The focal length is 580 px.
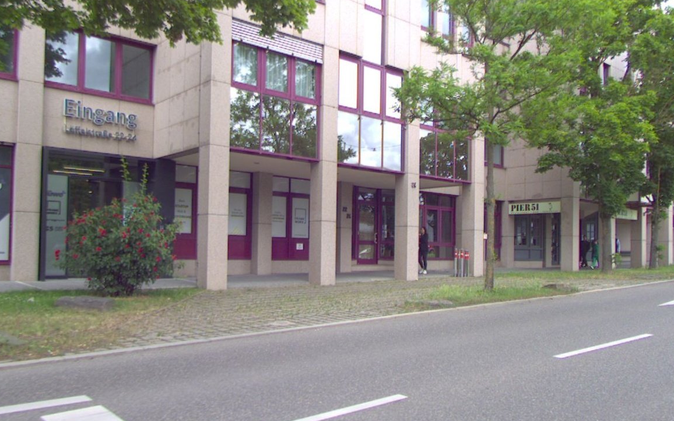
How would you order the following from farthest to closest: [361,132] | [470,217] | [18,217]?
[470,217] > [361,132] > [18,217]

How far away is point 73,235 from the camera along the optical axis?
11904mm

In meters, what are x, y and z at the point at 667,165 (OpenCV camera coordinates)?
(14.21, -1.82, 26.62)

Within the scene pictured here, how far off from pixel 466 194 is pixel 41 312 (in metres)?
16.5

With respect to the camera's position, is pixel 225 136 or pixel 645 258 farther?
pixel 645 258

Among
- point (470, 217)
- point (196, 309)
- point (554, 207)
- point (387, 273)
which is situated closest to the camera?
point (196, 309)

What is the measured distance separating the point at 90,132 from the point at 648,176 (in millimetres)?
23195

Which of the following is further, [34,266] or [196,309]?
[34,266]

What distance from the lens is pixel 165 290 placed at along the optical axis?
1278 cm

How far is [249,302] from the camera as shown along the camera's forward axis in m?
11.9

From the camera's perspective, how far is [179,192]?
17.5 m

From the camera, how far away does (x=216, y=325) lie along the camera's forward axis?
8999 millimetres

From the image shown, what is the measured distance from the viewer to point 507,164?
29.3 meters

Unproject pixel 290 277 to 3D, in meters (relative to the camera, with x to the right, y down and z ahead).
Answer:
(-1.44, 1.98, 17.67)

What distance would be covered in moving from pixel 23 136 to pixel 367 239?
1343 centimetres

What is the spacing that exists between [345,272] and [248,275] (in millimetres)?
3954

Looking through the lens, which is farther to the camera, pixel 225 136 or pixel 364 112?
pixel 364 112

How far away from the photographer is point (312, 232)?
55.6ft

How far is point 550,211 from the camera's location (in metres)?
31.8

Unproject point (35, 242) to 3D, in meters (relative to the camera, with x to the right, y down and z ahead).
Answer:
(-7.74, 0.77, 14.16)

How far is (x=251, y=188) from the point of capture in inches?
760

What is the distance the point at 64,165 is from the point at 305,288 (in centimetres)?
765

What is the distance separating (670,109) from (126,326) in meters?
23.0
